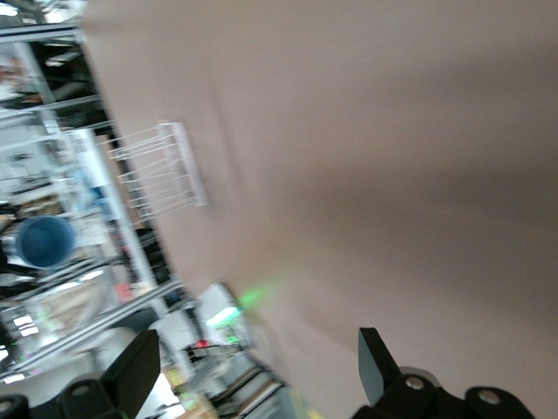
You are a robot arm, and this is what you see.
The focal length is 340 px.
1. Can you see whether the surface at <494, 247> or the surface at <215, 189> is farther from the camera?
surface at <215, 189>
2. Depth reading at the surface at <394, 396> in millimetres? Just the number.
97
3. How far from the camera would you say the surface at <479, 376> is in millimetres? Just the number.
398
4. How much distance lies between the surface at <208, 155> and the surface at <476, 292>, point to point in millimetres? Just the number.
612
